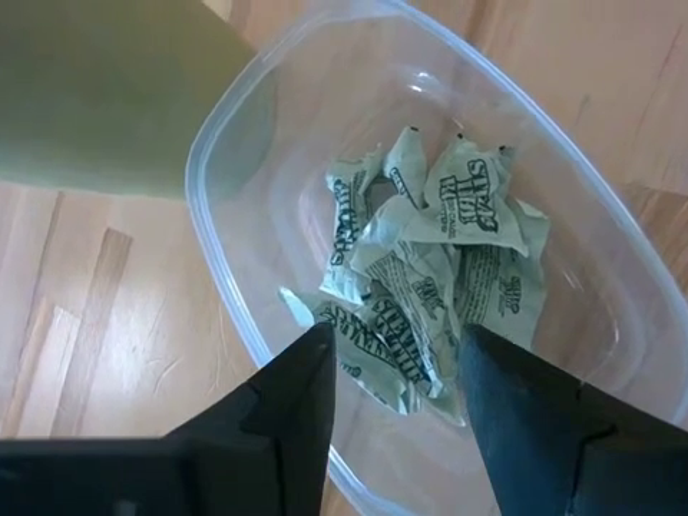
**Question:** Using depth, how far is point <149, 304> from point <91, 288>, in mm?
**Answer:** That's roughly 47mm.

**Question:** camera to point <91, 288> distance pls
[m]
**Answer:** 0.249m.

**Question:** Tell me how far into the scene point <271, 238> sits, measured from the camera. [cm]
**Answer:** It's roughly 19.1cm from the lens.

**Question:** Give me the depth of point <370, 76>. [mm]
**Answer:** 177mm from the camera.

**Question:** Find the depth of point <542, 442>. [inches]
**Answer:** It's 2.6in away.

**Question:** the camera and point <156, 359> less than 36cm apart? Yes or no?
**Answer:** Yes.

